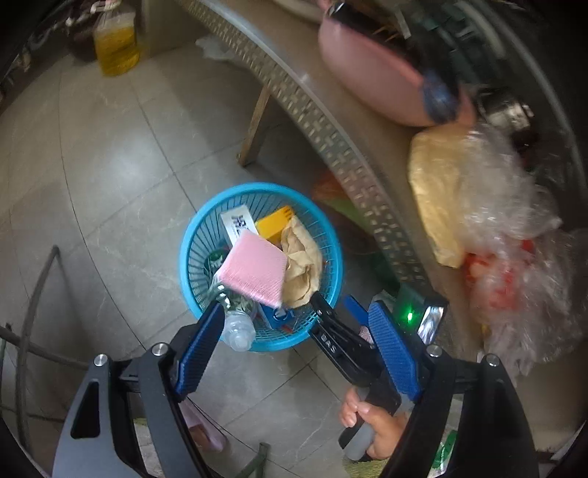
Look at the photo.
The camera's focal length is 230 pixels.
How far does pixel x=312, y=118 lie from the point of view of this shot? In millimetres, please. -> Close to 243 mm.
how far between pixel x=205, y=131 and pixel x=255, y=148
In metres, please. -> I'd say 0.185 m.
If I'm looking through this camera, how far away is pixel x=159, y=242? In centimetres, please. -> 45.6 cm.
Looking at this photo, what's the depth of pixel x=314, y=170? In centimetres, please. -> I'd say 62.4 cm.
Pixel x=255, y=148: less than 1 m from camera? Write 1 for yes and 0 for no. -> 1
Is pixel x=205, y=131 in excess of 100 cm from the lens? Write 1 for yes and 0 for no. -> 0
